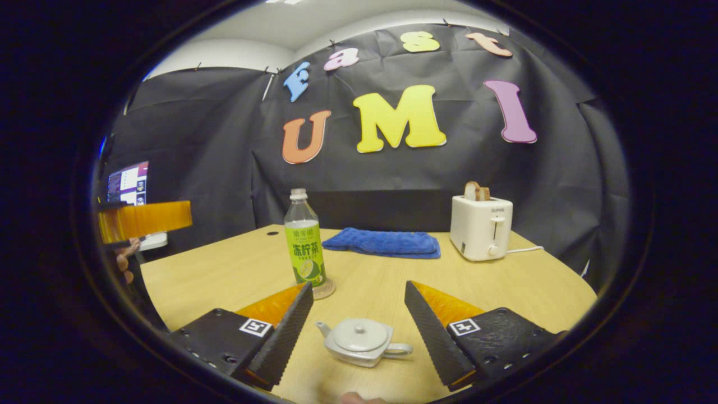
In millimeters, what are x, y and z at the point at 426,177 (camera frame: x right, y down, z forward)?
(221, -107, 567)

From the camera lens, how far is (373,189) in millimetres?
649

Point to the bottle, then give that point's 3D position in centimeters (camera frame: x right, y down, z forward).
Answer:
[304, 241], at (-8.9, 6.5, 27.8)

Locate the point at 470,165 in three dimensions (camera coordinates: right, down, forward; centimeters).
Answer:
(35.7, -14.8, 49.5)

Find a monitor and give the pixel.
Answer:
(127, 183)

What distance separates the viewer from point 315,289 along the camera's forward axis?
28.6 cm

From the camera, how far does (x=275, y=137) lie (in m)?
0.88

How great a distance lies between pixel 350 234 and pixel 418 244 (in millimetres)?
230

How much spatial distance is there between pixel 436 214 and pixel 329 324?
1.656 feet

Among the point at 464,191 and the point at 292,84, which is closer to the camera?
the point at 464,191

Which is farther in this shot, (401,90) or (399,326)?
(401,90)

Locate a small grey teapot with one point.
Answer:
(362, 341)

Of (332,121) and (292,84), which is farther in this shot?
(292,84)

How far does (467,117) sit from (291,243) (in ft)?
2.18

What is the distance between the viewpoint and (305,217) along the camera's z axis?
0.28m

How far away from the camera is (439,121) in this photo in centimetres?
52.3

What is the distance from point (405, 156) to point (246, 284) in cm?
62.7

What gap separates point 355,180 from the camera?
2.229 ft

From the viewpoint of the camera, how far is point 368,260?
0.44 m

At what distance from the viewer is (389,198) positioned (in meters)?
0.63
